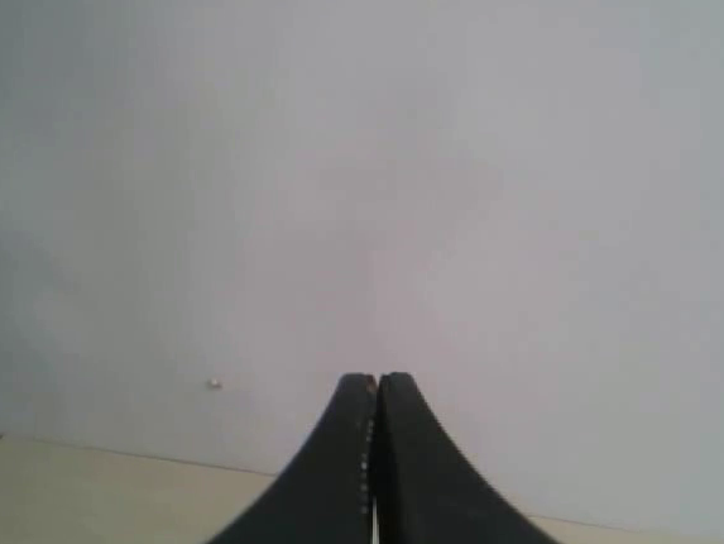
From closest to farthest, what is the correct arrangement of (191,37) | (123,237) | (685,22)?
(685,22), (191,37), (123,237)

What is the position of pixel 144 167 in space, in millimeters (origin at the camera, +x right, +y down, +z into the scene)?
(-202, -97, 582)

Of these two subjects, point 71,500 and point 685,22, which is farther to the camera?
point 71,500

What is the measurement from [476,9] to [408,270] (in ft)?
0.730

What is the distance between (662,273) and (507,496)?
11.64 inches

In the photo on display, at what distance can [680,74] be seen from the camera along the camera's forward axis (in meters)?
0.418

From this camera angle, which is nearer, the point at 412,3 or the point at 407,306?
the point at 412,3

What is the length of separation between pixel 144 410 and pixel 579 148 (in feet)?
1.833

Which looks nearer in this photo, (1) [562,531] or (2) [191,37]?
(2) [191,37]

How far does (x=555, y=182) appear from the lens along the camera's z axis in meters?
0.481

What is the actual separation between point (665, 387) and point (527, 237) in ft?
0.598

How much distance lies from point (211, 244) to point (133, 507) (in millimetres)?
333

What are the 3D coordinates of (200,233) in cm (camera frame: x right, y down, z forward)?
(-15.5, -3.7, 59.9)

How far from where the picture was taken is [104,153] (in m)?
0.587

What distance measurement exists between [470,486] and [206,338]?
607 mm

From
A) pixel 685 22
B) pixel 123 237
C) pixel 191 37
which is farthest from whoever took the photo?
pixel 123 237

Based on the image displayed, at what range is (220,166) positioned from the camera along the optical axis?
1.833ft

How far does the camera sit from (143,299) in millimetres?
659

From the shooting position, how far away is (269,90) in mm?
511

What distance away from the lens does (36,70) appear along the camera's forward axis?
566mm

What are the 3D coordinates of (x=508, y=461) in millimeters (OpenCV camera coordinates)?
(147, 189, 634)

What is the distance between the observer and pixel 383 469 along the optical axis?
99 millimetres

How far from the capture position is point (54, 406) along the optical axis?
0.780m
